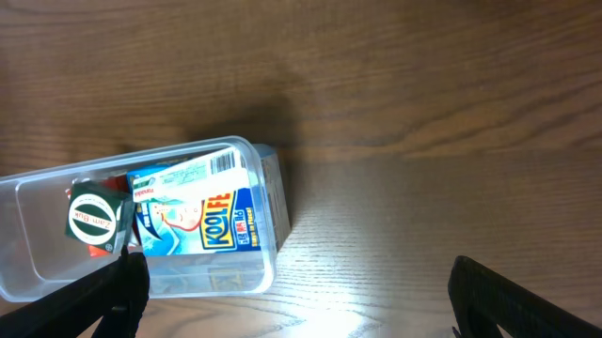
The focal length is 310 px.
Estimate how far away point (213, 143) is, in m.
0.248
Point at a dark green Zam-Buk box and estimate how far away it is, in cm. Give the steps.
Location: (101, 206)
Opposite edges: (69, 206), (131, 227)
Span in the image = sqrt((131 - 69)^2 + (227 - 206)^2) = 65 px
Real span ≈ 6.6 cm
Distance from the camera = focal length * real span / span in the image = 310 * 6.6 / 65 = 31.5 cm
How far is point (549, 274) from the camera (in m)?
0.288
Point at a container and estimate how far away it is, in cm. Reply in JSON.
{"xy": [44, 258], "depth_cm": 36.0}
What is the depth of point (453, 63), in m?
0.283
